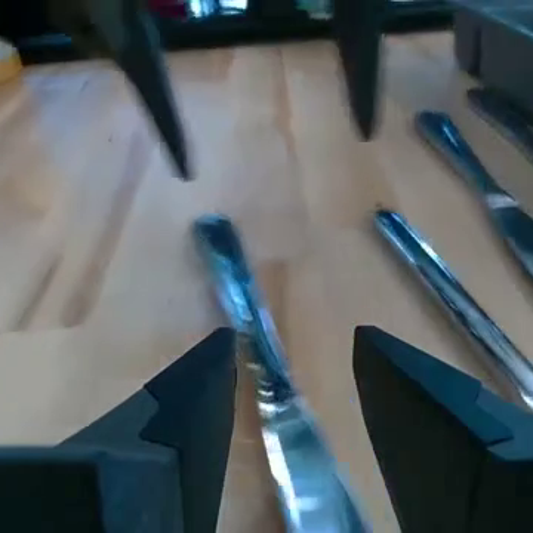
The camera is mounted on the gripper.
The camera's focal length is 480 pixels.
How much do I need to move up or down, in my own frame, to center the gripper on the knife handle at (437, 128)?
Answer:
Up 3.4 cm
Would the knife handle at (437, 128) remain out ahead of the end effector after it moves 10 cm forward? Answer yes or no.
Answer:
Yes
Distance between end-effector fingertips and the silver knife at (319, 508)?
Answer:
Roughly 4.1 cm
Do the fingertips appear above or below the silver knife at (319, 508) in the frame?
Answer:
Above
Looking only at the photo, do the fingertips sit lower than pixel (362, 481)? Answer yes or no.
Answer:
No
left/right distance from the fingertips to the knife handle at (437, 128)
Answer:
Right 9.6 cm
